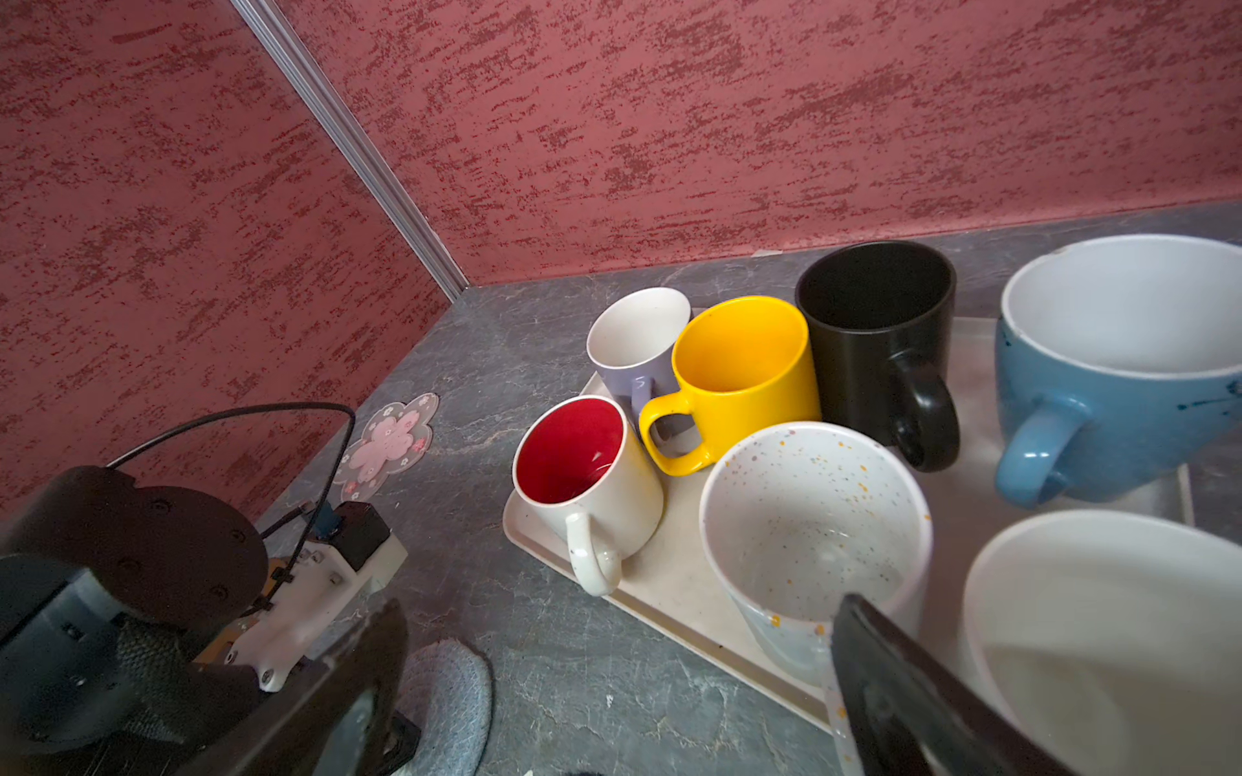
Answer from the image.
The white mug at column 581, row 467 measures 75 millimetres across.
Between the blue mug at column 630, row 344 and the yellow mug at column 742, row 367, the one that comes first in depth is the yellow mug.
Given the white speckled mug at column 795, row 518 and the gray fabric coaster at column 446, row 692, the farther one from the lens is the gray fabric coaster.
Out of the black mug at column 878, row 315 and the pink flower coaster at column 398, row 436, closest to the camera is the black mug.
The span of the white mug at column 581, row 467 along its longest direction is 109 millimetres.
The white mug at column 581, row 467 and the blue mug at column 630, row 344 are 109 millimetres apart.
